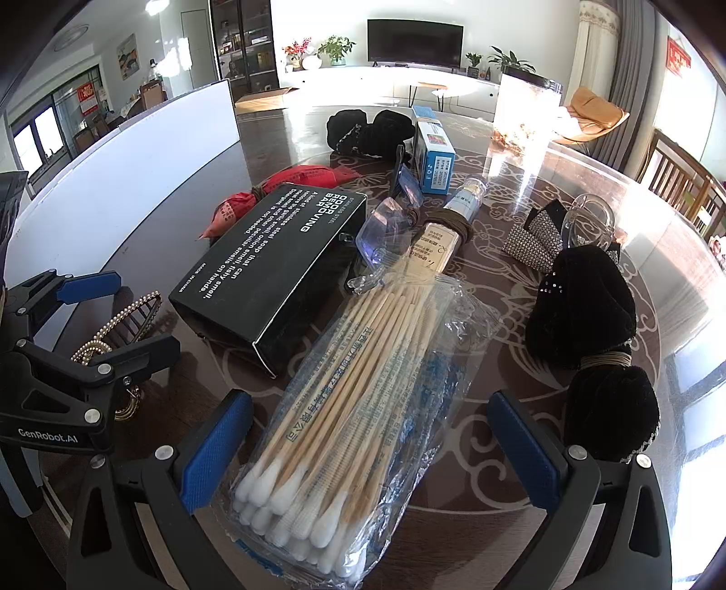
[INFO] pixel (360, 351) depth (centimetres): 9.8
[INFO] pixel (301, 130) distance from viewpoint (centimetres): 30.9
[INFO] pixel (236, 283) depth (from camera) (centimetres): 10.3
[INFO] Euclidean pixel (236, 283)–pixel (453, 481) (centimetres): 11.7
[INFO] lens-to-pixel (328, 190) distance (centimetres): 14.3
